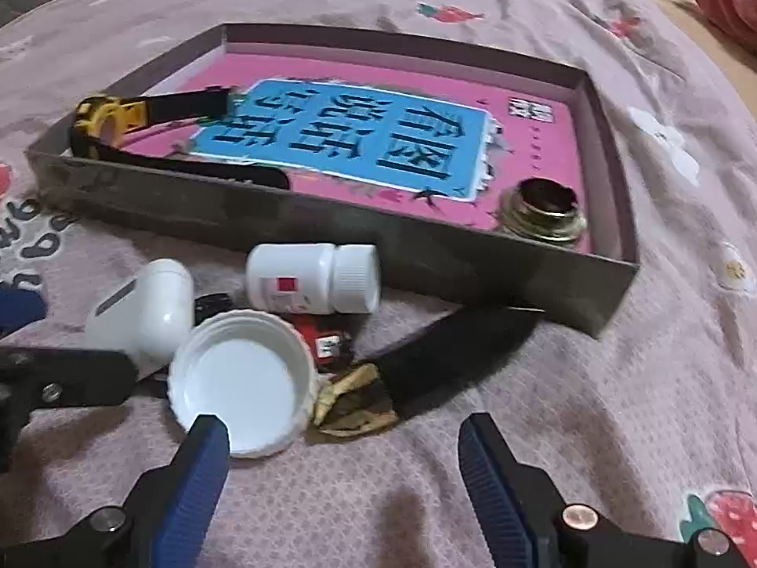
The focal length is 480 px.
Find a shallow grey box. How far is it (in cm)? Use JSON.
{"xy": [428, 255], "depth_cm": 17.7}
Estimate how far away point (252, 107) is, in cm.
29.6
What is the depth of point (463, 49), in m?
0.317
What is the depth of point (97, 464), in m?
0.147
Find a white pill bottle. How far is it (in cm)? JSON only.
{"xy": [288, 276], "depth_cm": 17.2}
